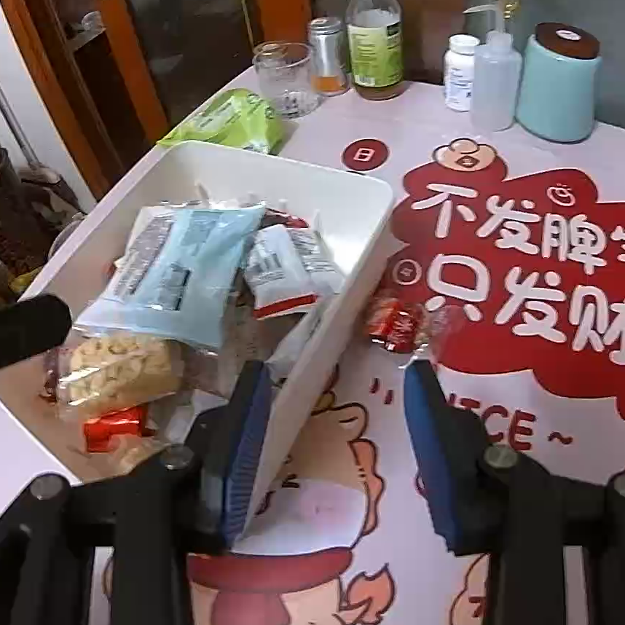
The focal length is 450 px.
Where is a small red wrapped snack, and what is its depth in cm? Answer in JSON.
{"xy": [384, 319], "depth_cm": 34.6}
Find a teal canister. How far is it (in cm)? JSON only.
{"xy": [556, 87], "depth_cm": 46.5}
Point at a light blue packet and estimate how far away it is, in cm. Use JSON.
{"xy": [182, 280], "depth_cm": 33.0}
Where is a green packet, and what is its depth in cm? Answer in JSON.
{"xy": [229, 127], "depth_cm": 52.1}
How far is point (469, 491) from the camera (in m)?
0.069
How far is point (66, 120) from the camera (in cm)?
107.1
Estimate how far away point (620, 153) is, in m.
0.502
